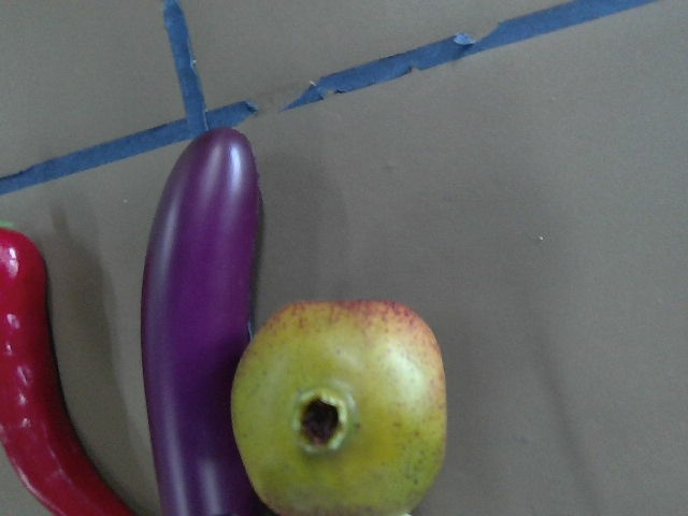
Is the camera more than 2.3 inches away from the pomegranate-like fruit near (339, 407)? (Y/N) Y
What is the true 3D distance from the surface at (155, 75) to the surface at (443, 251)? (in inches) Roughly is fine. My estimate is 6 inches.
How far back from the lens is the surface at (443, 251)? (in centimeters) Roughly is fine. The depth is 21 centimeters.
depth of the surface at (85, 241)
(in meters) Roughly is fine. The surface at (85, 241) sits about 0.24 meters away.
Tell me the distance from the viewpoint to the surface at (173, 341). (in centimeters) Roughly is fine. The camera is 19 centimeters from the surface at (173, 341).
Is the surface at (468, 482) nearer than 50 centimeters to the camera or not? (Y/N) Y
